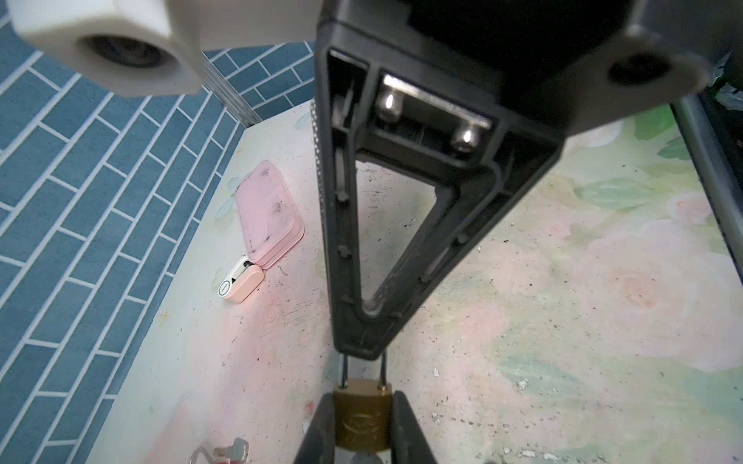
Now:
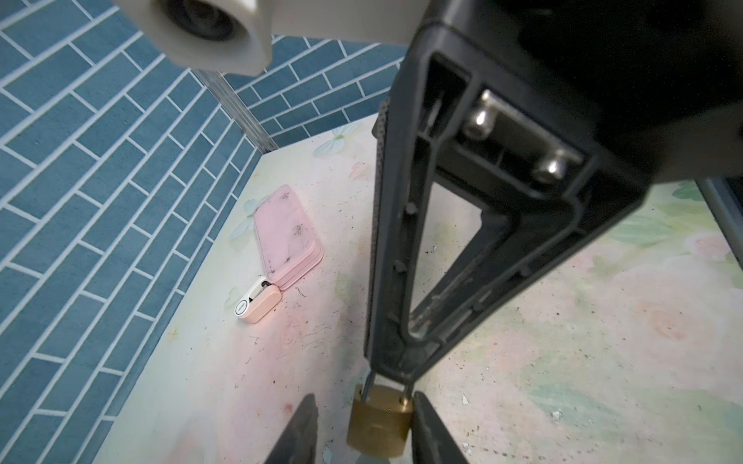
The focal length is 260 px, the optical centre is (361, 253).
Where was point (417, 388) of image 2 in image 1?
[390, 362]
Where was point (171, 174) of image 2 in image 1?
[148, 154]
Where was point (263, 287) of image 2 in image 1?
[245, 267]
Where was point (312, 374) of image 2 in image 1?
[293, 351]
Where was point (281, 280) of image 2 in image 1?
[262, 259]
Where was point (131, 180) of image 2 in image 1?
[106, 162]
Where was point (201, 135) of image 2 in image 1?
[177, 110]
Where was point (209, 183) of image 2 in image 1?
[190, 161]
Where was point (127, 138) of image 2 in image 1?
[96, 117]
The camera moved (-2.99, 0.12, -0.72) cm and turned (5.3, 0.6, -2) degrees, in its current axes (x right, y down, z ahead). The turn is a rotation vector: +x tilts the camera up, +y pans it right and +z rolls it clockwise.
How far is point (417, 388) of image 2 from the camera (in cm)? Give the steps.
In image 1: (390, 362)
Lens distortion: small, but non-square pixels can throw off triangulation
Estimated depth ≈ 24.1 cm
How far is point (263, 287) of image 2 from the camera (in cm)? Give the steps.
In image 1: (245, 267)
Lens distortion: small
With the camera's turn undone = (245, 267) rotated by (-5.3, -0.6, 2) degrees = (240, 287)
Disparity in x = 240 − 263 = -23 px
Pixels from centre = 240 − 361 = -121 px
Depth = (focal length × move right − pixels from centre × move ahead) ÷ disparity = (260 × (-2.99) − (-121) × (-0.72)) ÷ (-23) = (-777.4 − 87.12) ÷ (-23) = -864.52 ÷ (-23) = 37.6 cm
